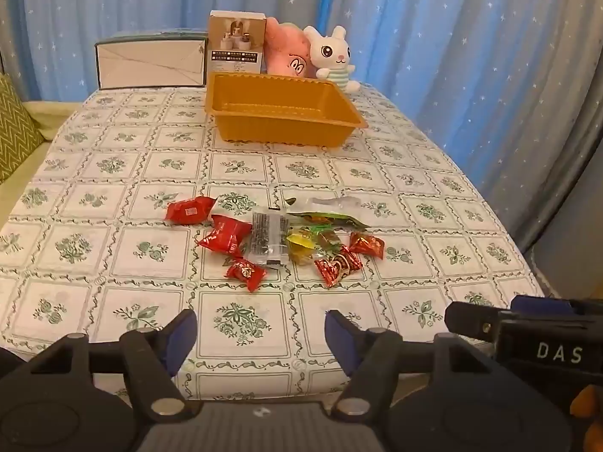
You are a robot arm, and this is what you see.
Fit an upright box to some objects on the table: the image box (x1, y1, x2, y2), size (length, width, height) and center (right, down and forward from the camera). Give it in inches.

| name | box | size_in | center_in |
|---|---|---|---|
| red candy packet | [226, 259, 267, 292] | [1.3, 1.0, 0.8] | [-2.2, 1.9, 12.6] |
| red candy packet | [197, 215, 252, 257] | [2.1, 1.8, 1.1] | [-3.3, 0.4, 13.6] |
| red candy packet | [314, 246, 363, 288] | [2.1, 1.3, 0.6] | [1.7, 1.8, 14.0] |
| clear plastic snack packet | [245, 209, 289, 266] | [2.9, 1.7, 0.8] | [-1.5, 0.6, 14.2] |
| red candy packet | [349, 232, 385, 259] | [1.7, 1.0, 0.7] | [3.2, 1.0, 15.2] |
| red candy packet | [165, 196, 216, 225] | [2.3, 0.9, 1.2] | [-5.1, -0.7, 14.2] |

